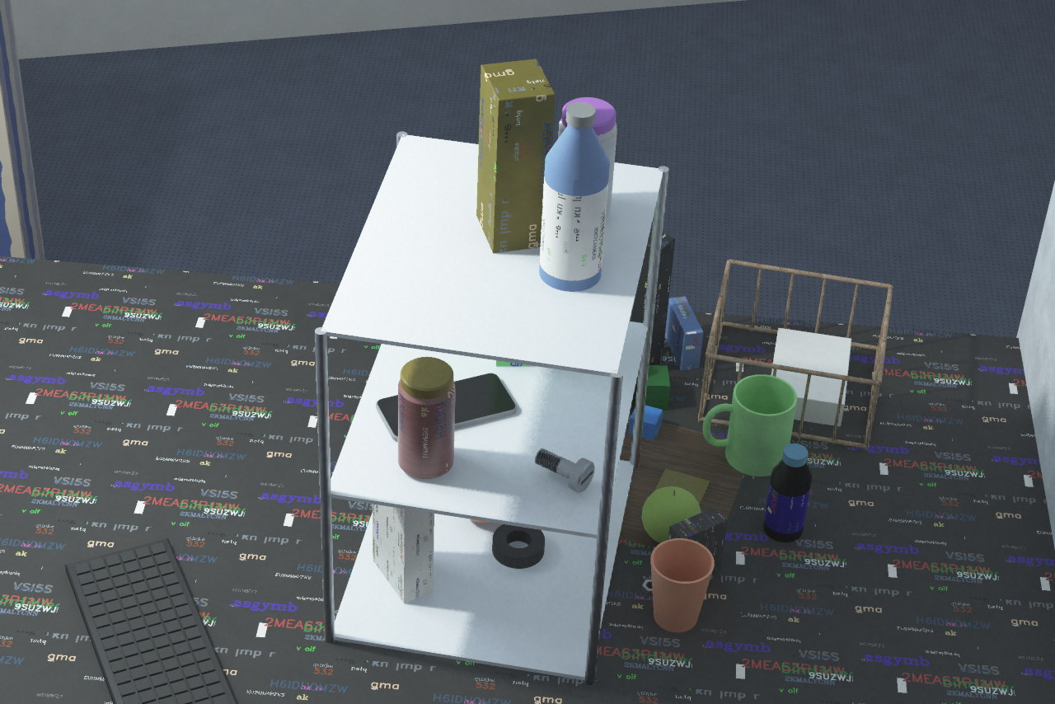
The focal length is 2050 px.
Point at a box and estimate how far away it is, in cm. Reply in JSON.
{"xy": [683, 334], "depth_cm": 284.4}
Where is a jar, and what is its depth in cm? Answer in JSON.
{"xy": [426, 418], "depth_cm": 226.8}
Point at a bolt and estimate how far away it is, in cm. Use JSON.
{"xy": [568, 469], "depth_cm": 231.7}
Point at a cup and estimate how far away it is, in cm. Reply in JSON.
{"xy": [679, 582], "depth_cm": 242.3}
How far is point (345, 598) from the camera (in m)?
2.505
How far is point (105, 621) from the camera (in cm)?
244.4
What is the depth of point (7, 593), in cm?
249.6
